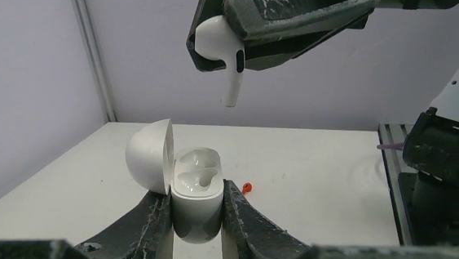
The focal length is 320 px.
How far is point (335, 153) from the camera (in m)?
0.624
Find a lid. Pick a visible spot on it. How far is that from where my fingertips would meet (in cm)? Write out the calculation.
Where the fingertips would meet: pixel (198, 188), depth ≈ 14.9 cm
Lid: pixel (150, 158), depth ≈ 11.7 cm
Forward = object depth - fingertip depth = 11.7 - 14.9 = -3.2 cm
Right of the fingertips ≈ -1.8 cm
Down from the fingertips ≈ -1.5 cm
Straight-line distance = √(forward² + right² + down²) = √((-3.2)² + (-1.8)² + (-1.5)²) = 4.0 cm
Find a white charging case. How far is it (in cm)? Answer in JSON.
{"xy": [191, 172], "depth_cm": 12.8}
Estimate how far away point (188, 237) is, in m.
0.126
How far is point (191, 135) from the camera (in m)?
0.779
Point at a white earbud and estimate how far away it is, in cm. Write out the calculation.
Pixel: (217, 43)
Edge pixels: (204, 21), (240, 86)
Apparent span = √((240 - 204)² + (86 - 21)²) = 74 px
Real span ≈ 2.6 cm
Distance = focal length × real span / apparent span = 320 × 2.6 / 74 = 11.2 cm
